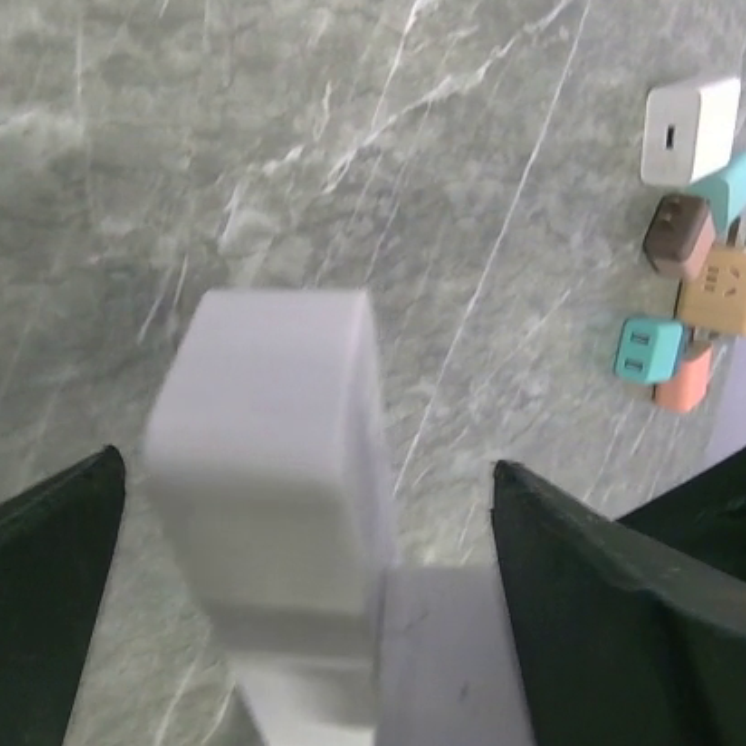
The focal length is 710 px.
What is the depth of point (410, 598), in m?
0.154
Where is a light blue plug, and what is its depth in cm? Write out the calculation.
Location: (649, 343)
Opposite edges: (642, 383), (656, 319)
Apparent size = √((656 − 642)² + (383 − 319)²) = 66 px
Real size ≈ 4.2 cm
Distance from the camera = focal length × real size ÷ apparent size = 710 × 4.2 ÷ 66 = 45.2 cm
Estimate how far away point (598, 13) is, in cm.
34.7
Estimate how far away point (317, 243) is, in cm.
26.1
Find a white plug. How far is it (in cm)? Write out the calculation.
Location: (688, 131)
Opposite edges: (686, 183), (694, 78)
Apparent size = √((694 − 686)² + (183 − 78)²) = 105 px
Real size ≈ 5.6 cm
Distance from the camera = focal length × real size ÷ apparent size = 710 × 5.6 ÷ 105 = 37.9 cm
